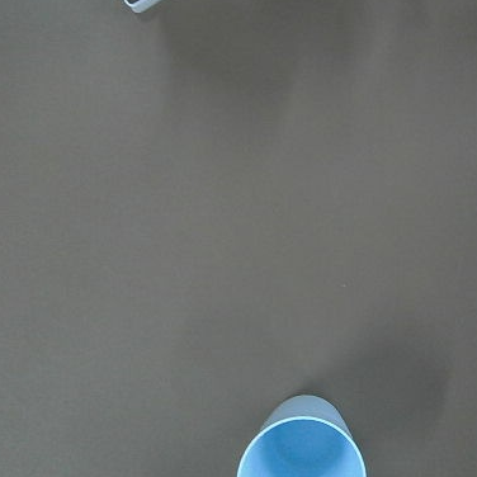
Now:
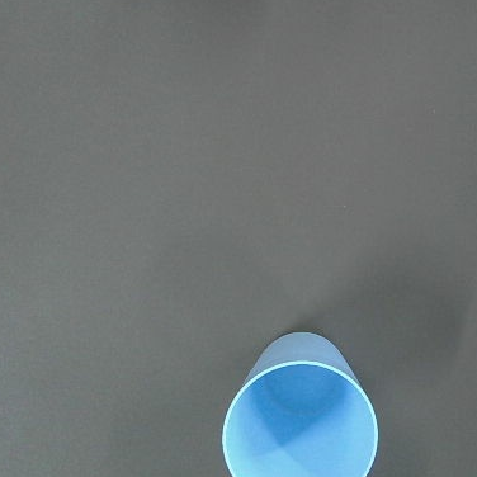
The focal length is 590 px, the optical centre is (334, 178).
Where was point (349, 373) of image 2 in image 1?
[345, 430]
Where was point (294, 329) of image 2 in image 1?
[300, 391]
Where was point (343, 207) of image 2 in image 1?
[342, 287]
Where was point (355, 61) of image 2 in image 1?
[353, 166]
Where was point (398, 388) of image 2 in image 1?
[390, 449]
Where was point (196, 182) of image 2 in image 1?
[220, 265]
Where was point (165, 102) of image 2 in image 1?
[198, 199]
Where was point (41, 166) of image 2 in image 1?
[95, 251]
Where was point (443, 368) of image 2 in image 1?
[429, 431]
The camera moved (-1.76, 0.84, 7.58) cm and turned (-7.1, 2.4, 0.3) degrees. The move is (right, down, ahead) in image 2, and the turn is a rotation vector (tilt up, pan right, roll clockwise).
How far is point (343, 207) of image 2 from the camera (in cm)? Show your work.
Match in image 1: (342, 287)
Lens distortion: small
Without the rotation = (342, 287) rotated by (7.1, -2.4, -0.3) degrees = (318, 213)
Disparity in x = 318 - 343 = -25 px
Pixels from centre = 318 - 334 = -16 px
Depth = (focal length × move right - pixels from centre × move ahead) / disparity = (590 × (-1.76) - (-16) × 7.58) / (-25) = (-1038.4 - (-121.28)) / (-25) = -917.12 / (-25) = 36.7 cm
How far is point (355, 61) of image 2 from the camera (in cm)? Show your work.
Match in image 1: (353, 166)
Lens distortion: small
Without the rotation = (353, 166) rotated by (7.1, -2.4, -0.3) degrees = (328, 92)
Disparity in y = 92 - 61 = 31 px
Pixels from centre = 92 - 178 = -86 px
Depth = (focal length × move down - pixels from centre × move ahead) / disparity = (590 × 0.84 - (-86) × 7.58) / 31 = (495.6 - (-651.88)) / 31 = 1147.48 / 31 = 37.0 cm
